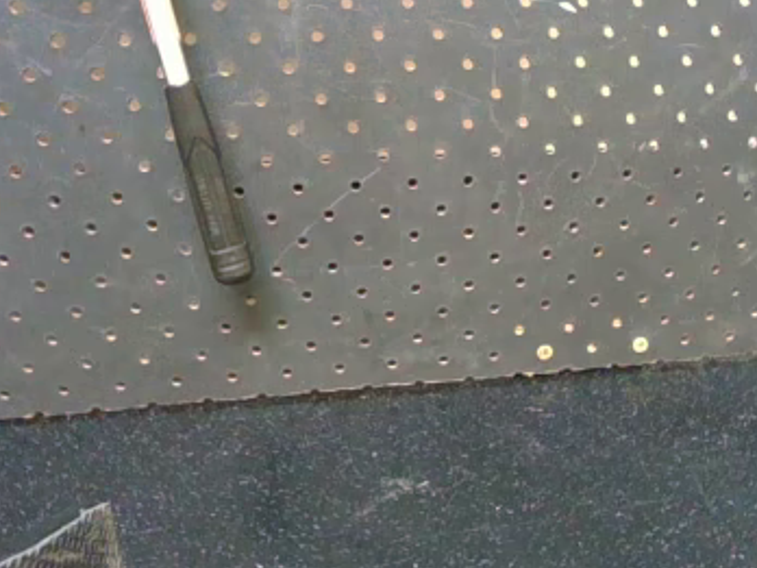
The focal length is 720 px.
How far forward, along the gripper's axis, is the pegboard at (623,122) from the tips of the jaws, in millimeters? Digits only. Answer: 252
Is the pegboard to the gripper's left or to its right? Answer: right
